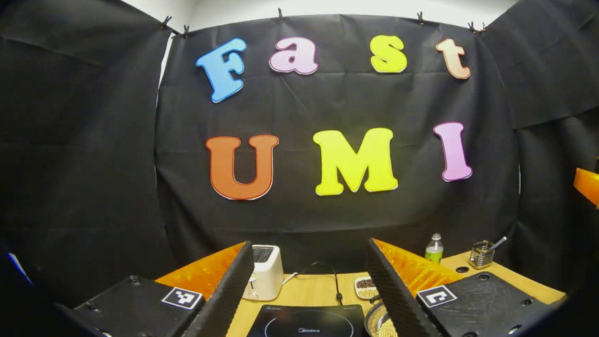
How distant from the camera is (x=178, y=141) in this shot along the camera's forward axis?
2.933ft

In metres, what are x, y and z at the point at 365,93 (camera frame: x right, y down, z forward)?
(0.285, -0.367, 0.887)

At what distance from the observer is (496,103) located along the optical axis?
728mm

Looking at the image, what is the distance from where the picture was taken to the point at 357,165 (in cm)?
86.6

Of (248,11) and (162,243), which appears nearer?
(162,243)

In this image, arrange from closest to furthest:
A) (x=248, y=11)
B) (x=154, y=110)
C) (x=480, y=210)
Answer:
(x=480, y=210)
(x=154, y=110)
(x=248, y=11)

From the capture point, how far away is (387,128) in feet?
2.835

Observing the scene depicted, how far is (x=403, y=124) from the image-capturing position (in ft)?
2.799

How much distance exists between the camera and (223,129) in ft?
2.973

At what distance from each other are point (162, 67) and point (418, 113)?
52.33 inches

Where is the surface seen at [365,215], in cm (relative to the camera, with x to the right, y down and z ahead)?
(25.8, 21.8, 84.6)

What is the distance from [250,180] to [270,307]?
557 millimetres

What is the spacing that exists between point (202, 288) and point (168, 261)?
3.239 ft

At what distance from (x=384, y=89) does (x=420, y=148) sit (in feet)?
1.093

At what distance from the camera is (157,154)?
34.78 inches

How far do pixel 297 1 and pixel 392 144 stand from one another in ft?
4.032

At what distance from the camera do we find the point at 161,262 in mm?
758

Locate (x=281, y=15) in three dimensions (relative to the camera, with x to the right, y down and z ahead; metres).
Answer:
(-0.121, -0.976, 0.983)

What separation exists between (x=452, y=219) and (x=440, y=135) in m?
0.415

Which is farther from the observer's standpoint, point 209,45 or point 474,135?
point 209,45

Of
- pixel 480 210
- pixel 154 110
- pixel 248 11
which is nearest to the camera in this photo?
pixel 480 210

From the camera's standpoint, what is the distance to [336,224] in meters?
0.854
